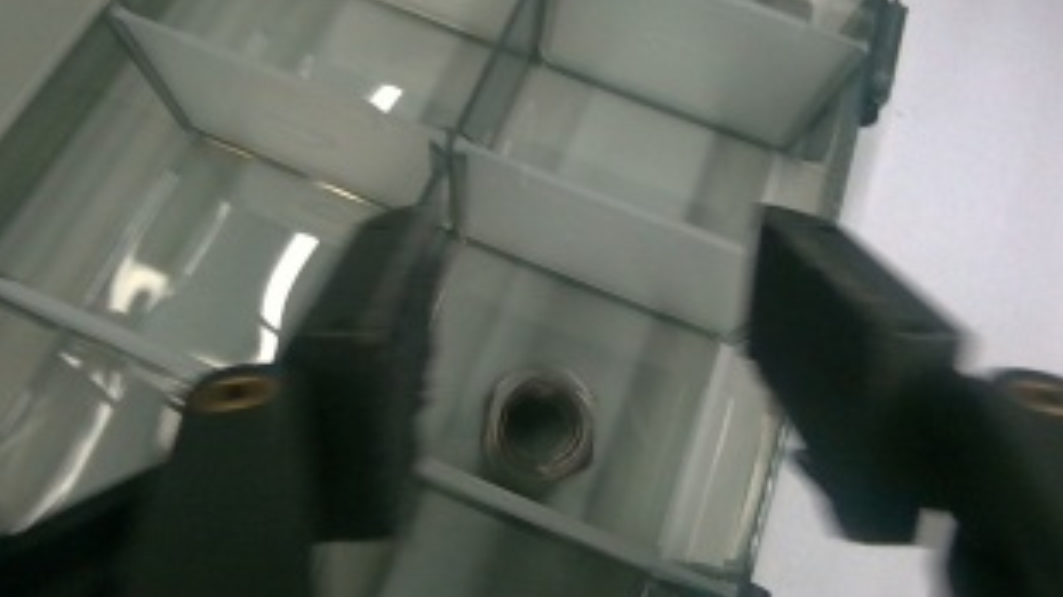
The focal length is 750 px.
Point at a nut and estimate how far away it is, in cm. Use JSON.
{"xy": [540, 423], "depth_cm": 14.4}
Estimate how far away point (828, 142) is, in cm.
14.5
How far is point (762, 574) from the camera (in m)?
0.14
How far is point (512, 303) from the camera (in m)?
0.16
